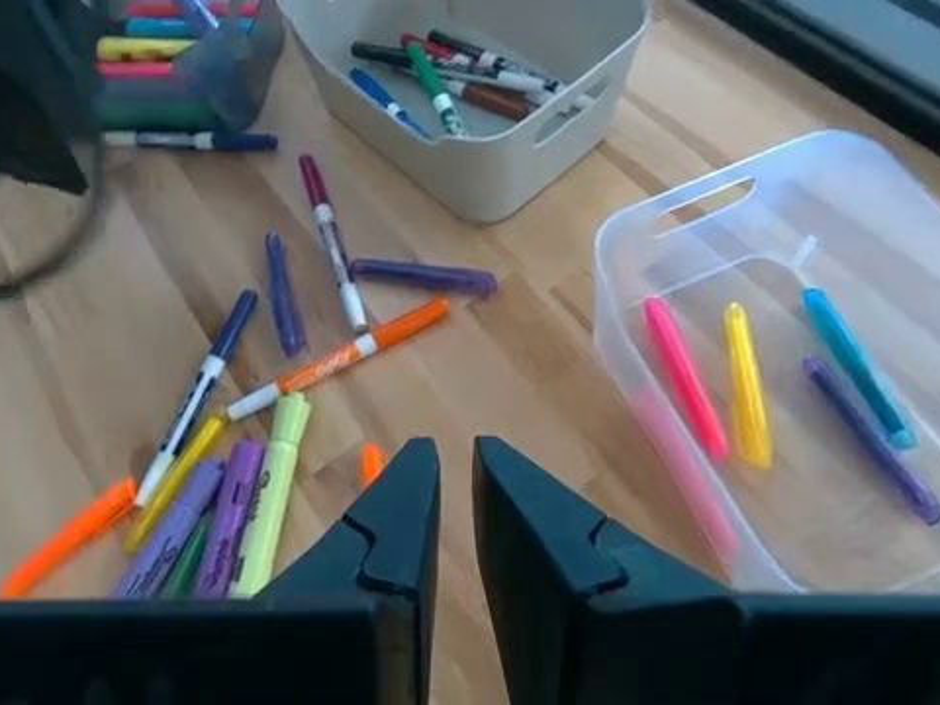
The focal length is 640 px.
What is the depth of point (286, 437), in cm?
33.2
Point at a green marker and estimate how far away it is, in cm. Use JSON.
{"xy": [441, 100], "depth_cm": 40.4}
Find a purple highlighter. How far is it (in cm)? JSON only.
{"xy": [149, 568], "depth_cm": 31.1}
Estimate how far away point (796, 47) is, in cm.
39.7
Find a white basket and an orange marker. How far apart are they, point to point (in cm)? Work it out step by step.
White basket: pixel (572, 38), depth ≈ 39.4 cm
Orange marker: pixel (423, 316), depth ≈ 35.9 cm
Gap across the image ≈ 19.9 cm
Depth gap = 39.4 - 35.9 = 3.5 cm
Straight-line distance = sqrt(gap across the image^2 + depth gap^2) = sqrt(19.9^2 + 3.5^2) = 20.2 cm
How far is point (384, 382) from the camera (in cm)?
35.3
